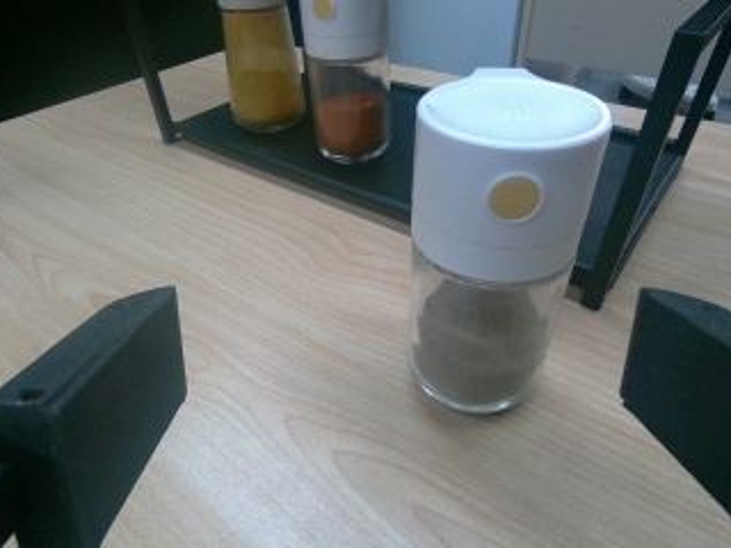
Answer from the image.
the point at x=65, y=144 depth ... 19.3 in.
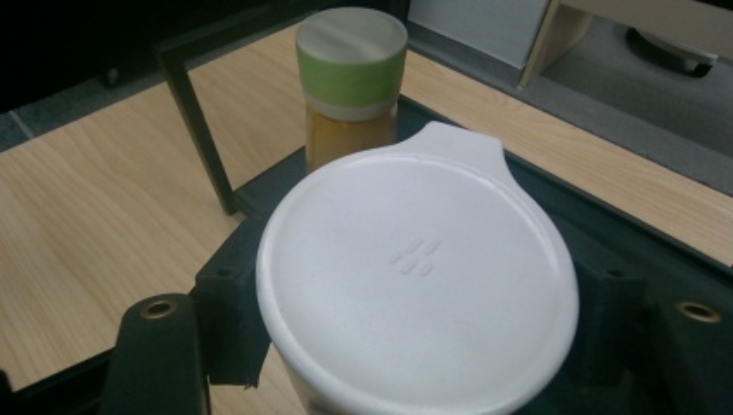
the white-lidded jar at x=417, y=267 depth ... 2.9 in.
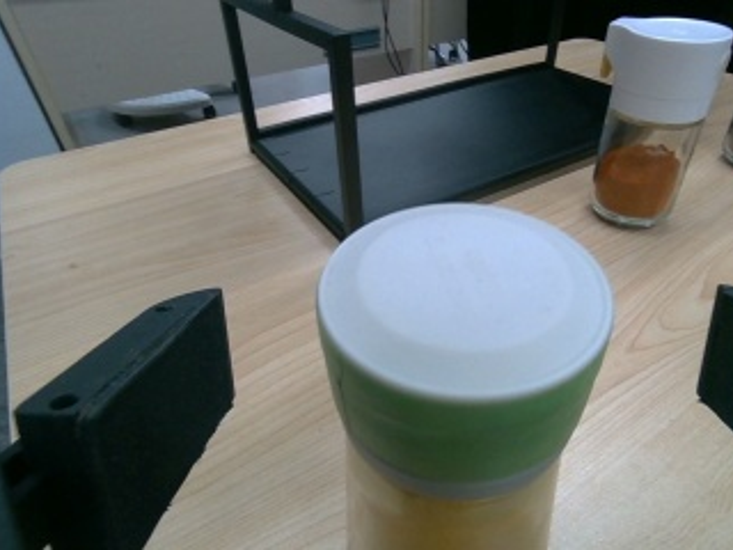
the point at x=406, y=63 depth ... 75.6 in.
